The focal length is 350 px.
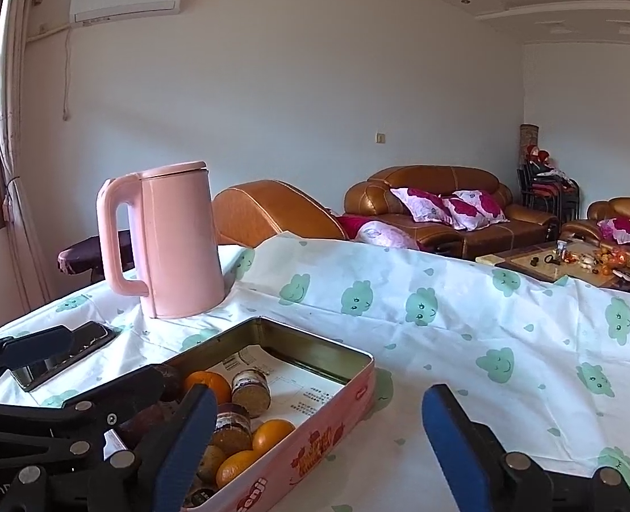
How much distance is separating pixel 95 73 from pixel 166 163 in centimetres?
89.8

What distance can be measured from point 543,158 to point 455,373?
450.9cm

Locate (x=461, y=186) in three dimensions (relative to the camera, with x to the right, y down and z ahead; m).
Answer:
(1.412, -0.701, 3.141)

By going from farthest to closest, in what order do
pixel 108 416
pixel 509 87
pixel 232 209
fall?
pixel 509 87
pixel 232 209
pixel 108 416

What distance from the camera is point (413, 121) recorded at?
3136mm

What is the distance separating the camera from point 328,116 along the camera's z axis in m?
2.731

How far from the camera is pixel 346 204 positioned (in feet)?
9.565

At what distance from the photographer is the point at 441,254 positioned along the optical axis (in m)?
2.270

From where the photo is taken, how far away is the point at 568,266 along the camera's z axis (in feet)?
5.229

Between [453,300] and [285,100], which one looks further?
[285,100]

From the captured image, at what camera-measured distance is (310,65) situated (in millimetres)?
2548

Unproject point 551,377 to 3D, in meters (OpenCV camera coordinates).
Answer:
(0.247, 0.119, 0.286)

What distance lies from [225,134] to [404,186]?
150.5 centimetres

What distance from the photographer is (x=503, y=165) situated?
3.869 meters

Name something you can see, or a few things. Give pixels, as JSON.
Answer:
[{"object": "air conditioner", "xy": [124, 0]}]

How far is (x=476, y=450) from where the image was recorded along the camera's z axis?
0.233 feet

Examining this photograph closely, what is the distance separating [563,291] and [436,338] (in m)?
0.192

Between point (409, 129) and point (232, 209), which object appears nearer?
point (232, 209)
